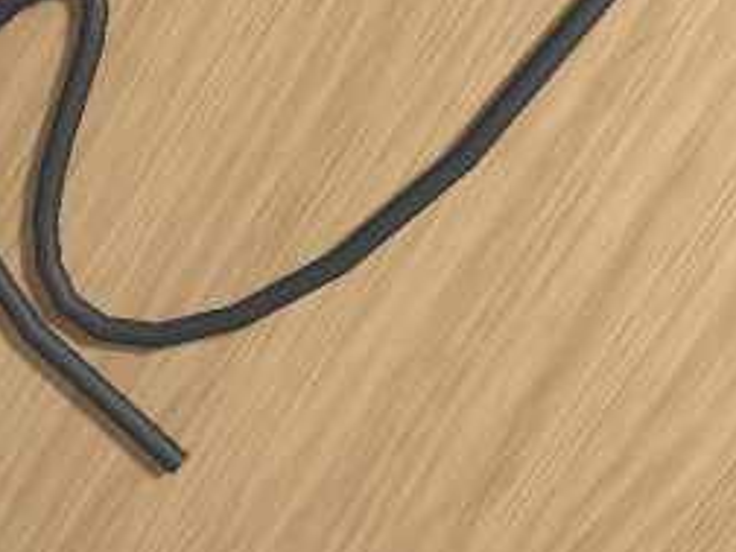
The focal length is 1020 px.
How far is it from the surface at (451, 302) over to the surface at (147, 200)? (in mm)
71
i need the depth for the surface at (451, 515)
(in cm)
23.6
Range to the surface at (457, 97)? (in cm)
21.8
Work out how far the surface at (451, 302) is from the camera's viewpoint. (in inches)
8.9
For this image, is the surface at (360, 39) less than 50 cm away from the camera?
yes
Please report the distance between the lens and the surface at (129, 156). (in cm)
22.3
